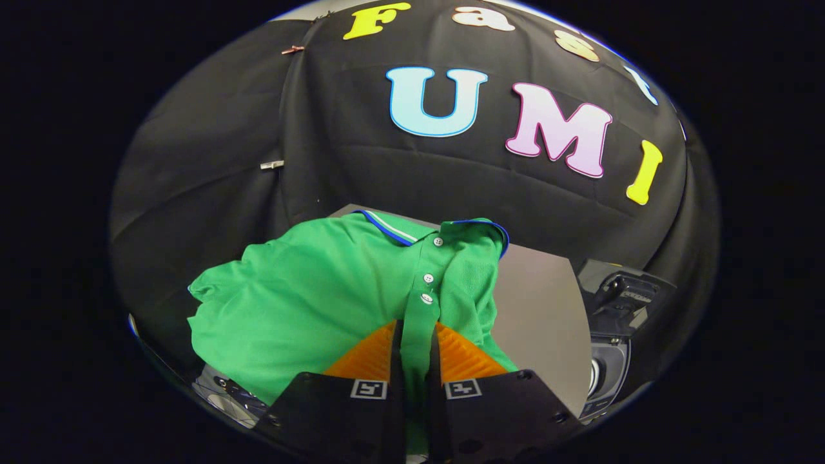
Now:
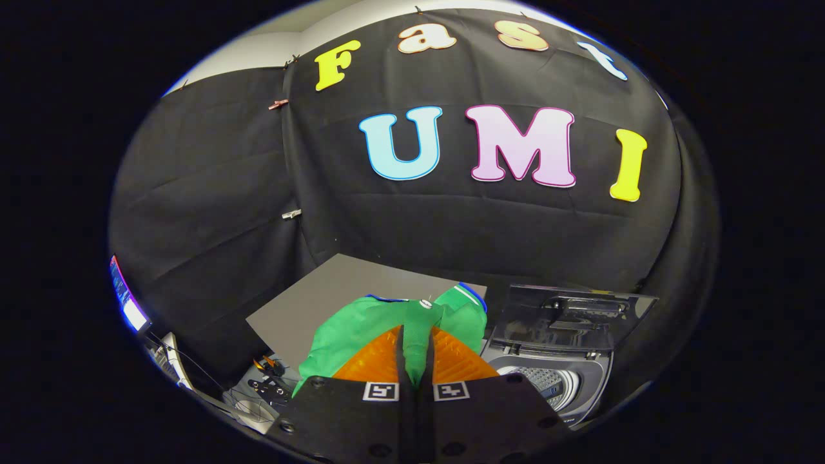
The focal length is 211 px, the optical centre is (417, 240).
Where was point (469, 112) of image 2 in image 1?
[516, 86]
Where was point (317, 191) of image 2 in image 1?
[309, 141]
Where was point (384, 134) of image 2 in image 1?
[415, 86]
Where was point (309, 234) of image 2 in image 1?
[287, 192]
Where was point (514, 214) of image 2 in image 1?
[538, 195]
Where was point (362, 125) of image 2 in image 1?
[391, 73]
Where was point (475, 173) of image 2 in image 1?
[510, 144]
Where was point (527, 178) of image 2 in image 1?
[561, 160]
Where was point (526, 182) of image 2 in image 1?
[558, 164]
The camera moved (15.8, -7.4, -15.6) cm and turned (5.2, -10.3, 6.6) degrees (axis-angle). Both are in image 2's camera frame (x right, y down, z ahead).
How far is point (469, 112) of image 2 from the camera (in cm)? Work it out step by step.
Match in image 1: (516, 86)
Lens distortion: too large to triangulate
Depth by eye ~ 59.5 cm
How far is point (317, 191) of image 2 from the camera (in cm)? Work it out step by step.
Match in image 1: (309, 141)
Lens distortion: too large to triangulate
Depth by eye ~ 101.1 cm
